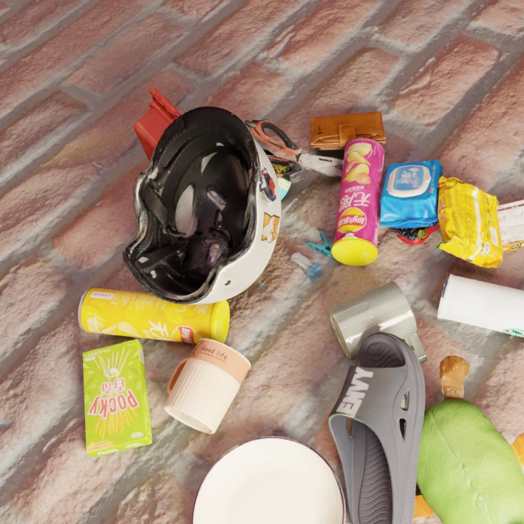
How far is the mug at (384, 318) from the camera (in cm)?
94.7
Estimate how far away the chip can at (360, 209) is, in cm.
107.5
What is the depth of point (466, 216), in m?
0.976
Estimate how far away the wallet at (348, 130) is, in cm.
116.8
